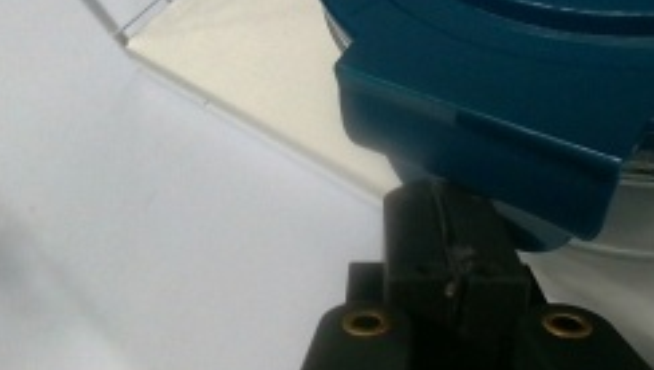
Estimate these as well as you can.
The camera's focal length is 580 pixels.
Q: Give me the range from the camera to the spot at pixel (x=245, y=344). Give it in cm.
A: 17.0 centimeters
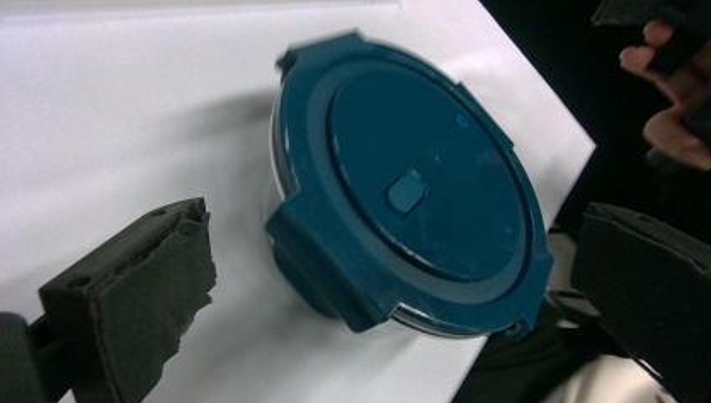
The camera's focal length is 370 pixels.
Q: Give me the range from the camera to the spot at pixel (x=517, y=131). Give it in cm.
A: 39.0 centimeters
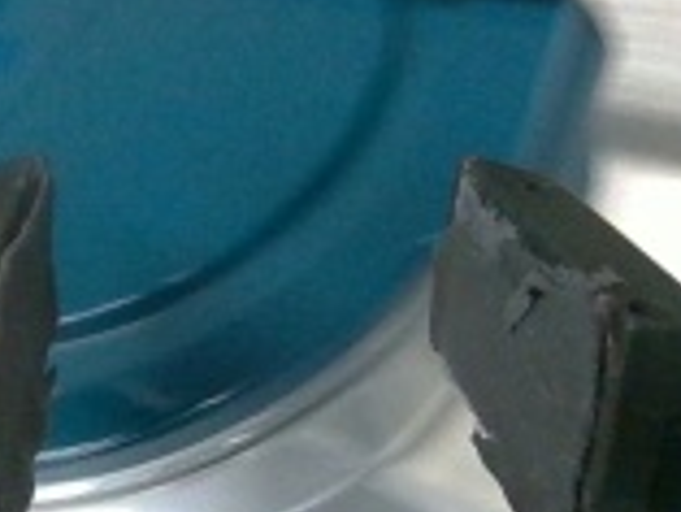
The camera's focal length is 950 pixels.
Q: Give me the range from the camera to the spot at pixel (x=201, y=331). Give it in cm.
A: 12.2 centimeters
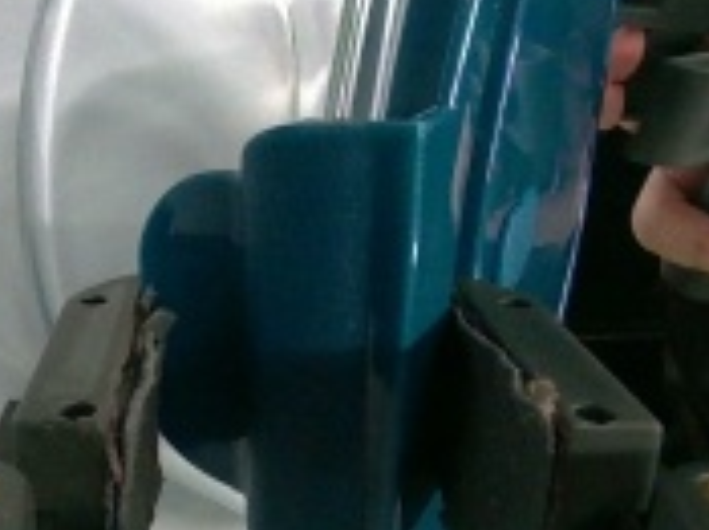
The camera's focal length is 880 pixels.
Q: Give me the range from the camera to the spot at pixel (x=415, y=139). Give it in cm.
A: 8.9 centimeters
